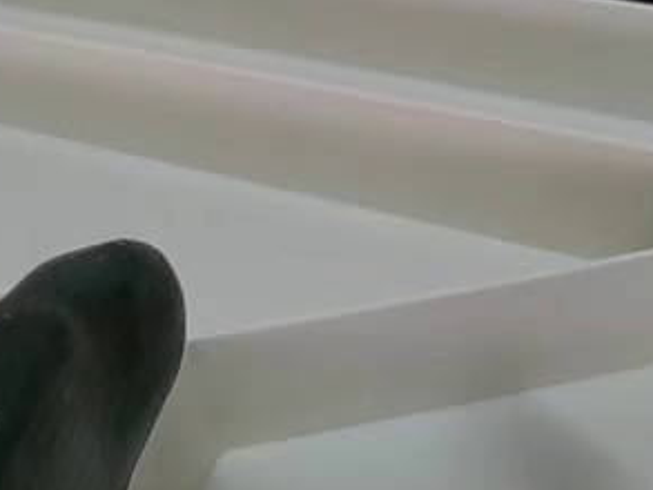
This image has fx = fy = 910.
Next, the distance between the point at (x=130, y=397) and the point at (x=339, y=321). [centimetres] Approx. 5.5 centimetres.
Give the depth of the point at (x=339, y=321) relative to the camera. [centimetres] Approx. 14.2 centimetres.
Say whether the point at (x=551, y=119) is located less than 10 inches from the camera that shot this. Yes.
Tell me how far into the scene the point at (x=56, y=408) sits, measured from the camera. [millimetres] Approx. 74 millimetres.
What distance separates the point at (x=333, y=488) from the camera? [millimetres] Approx. 144 millimetres.
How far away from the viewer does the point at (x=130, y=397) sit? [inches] Approx. 3.6 inches.
